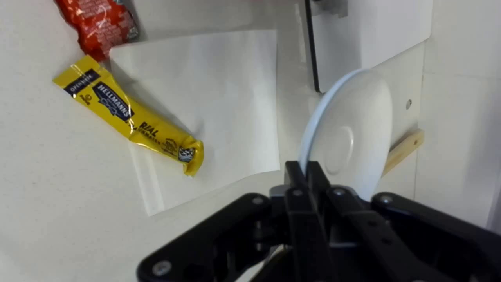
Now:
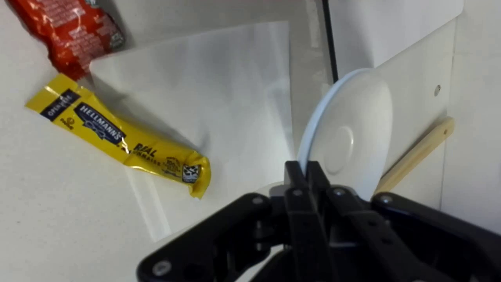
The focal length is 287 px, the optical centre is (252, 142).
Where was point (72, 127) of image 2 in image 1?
[89, 102]
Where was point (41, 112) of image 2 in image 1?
[65, 88]
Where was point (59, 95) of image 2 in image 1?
[83, 74]
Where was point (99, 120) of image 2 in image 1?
[113, 98]
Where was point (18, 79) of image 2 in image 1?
[49, 58]
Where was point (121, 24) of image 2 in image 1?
[137, 20]
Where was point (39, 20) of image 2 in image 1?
[73, 10]
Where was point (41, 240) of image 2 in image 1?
[51, 201]
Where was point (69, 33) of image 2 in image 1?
[96, 23]
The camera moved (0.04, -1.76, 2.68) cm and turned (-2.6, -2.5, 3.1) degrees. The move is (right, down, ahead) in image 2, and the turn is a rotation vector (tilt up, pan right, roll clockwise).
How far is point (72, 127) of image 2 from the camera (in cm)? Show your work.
Match in image 1: (89, 102)
Lens distortion: small
Corrected for the turn = (89, 102) rotated by (2.6, 2.5, -3.1) degrees = (102, 98)
Parallax in x = 102 - 72 = 30 px
Pixels from centre = 102 - 252 = -150 px
Depth = (focal length * move right - pixels from centre * move ahead) / parallax = (287 * 0.04 - (-150) * 2.68) / 30 = (11.48 - (-402)) / 30 = 413.48 / 30 = 13.8 cm
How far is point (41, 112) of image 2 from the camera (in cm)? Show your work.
Match in image 1: (65, 88)
Lens distortion: small
Corrected for the turn = (65, 88) rotated by (2.6, 2.5, -3.1) degrees = (78, 86)
Parallax in x = 78 - 41 = 37 px
Pixels from centre = 78 - 252 = -174 px
Depth = (focal length * move right - pixels from centre * move ahead) / parallax = (287 * 0.04 - (-174) * 2.68) / 37 = (11.48 - (-466.32)) / 37 = 477.8 / 37 = 12.9 cm
